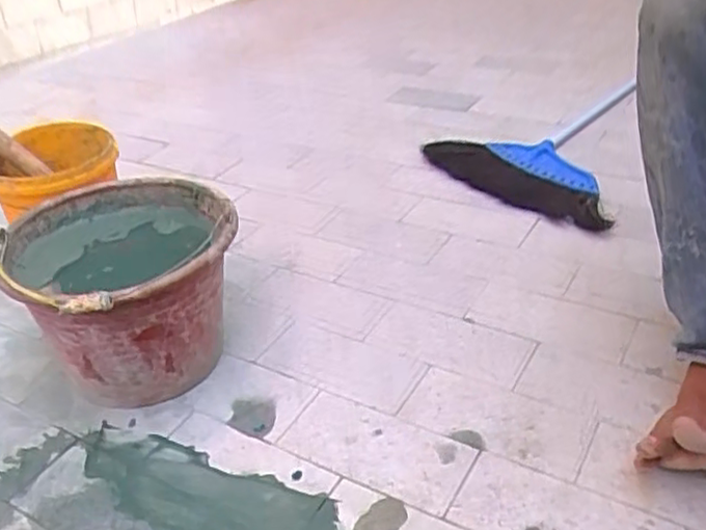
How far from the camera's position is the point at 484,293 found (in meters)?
1.031

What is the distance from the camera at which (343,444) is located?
2.623 ft

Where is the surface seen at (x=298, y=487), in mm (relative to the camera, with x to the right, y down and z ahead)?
(-58, 237, 753)

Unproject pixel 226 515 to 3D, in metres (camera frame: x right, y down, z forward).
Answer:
(-0.129, 0.257, 0.722)

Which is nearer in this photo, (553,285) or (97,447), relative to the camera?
(97,447)

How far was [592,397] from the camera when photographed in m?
0.838

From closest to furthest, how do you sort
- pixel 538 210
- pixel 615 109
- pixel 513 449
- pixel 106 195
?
pixel 513 449
pixel 106 195
pixel 538 210
pixel 615 109

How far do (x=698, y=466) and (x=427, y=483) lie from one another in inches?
10.37

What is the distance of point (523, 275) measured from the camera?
1.071 meters

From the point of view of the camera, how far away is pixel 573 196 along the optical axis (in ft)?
4.093

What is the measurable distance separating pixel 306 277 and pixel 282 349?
18.6 centimetres

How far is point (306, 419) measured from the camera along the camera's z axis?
834 millimetres

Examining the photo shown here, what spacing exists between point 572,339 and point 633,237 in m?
0.279

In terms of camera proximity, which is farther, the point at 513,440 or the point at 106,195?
the point at 106,195

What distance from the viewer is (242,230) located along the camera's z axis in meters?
1.261

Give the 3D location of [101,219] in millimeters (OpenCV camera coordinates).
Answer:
(-347, -62, 961)

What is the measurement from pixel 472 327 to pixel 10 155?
2.578 ft

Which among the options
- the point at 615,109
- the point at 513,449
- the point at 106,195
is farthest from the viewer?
the point at 615,109

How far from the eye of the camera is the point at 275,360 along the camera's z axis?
93.4cm

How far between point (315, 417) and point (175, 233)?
0.314 m

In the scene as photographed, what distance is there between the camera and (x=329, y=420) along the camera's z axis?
32.61 inches

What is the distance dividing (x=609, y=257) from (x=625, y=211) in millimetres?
144

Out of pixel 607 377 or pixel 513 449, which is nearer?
pixel 513 449
